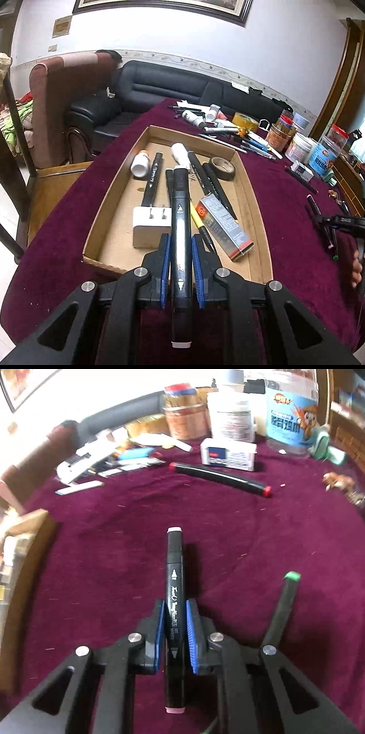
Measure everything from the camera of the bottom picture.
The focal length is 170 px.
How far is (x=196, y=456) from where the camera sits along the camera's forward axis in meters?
0.265

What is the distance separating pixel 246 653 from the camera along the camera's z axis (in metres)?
0.065

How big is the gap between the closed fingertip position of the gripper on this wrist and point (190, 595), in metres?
0.018

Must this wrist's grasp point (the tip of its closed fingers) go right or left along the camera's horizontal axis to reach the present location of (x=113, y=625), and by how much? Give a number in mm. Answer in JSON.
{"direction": "left", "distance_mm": 58}

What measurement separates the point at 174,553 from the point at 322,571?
0.144 meters

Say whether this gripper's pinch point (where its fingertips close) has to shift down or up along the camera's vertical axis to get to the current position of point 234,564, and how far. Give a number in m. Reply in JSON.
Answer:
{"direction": "up", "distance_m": 0.030}

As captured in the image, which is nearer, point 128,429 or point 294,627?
point 294,627

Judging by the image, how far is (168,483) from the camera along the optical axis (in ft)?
0.761

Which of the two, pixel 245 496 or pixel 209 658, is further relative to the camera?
pixel 245 496

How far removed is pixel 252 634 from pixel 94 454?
0.475 m

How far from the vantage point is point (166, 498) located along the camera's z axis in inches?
8.45

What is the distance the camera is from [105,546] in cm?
19.0

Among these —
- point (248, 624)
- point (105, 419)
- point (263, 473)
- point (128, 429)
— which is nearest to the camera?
point (248, 624)

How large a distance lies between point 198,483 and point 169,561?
139 mm

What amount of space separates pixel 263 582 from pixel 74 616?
0.615 ft

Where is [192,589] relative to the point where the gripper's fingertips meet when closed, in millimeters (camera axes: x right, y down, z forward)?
(12, -9, 16)

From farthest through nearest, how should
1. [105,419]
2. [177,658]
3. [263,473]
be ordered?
[105,419]
[263,473]
[177,658]

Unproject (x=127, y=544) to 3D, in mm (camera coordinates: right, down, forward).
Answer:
(-61, -8, 184)

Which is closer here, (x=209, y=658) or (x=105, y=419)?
(x=209, y=658)

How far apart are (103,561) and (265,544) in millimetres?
171

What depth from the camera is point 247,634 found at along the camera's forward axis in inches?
4.51

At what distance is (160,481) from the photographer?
0.239 meters

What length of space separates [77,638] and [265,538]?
0.697 feet

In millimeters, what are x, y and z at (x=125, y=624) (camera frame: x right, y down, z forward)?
(-49, 64, 135)

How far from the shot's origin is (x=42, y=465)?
0.925 meters

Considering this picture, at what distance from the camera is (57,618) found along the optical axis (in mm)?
147

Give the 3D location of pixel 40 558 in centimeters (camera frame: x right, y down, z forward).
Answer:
(-22.2, 0.9, 20.2)
